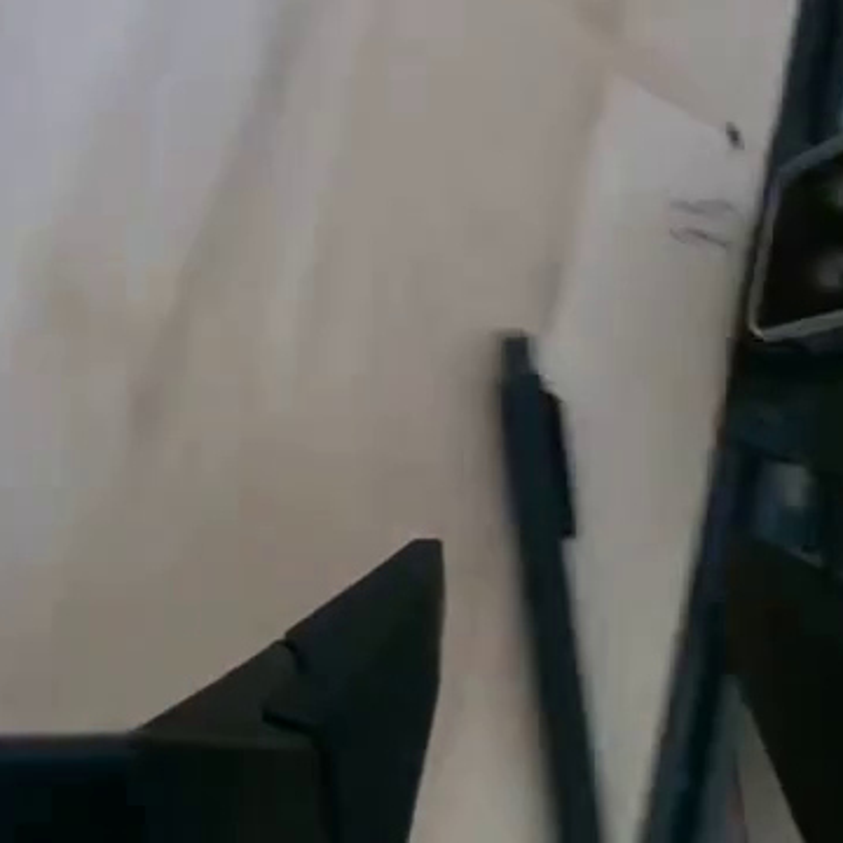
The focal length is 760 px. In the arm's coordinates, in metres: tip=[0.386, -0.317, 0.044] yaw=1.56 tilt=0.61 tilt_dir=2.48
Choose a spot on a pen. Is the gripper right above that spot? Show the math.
Pen: at (539, 551)
Spot straight below the gripper: (490, 554)
Offset right in the image: about 0.009 m
Offset up in the image: about 0.000 m
Image right, in the arm's axes = (cos(yaw), sin(yaw)) = (cos(1.56), sin(1.56)) = (0.011, 1.000)
Image up, in the arm's axes = (-sin(yaw), cos(yaw)) = (-1.000, 0.011)
Move = offset right * image right + offset up * image up = 0.009 * (0.011, 1.000) + 0.000 * (-1.000, 0.011) = (0.000, 0.009) m
Goal = tip + move = (0.386, -0.317) + (0.000, 0.009) = (0.386, -0.308) m
Distance to move = sqrt(0.000^2 + 0.009^2) = 0.009 m
Lined up (within 0.02 m)? 0.009 < 0.02, so yes
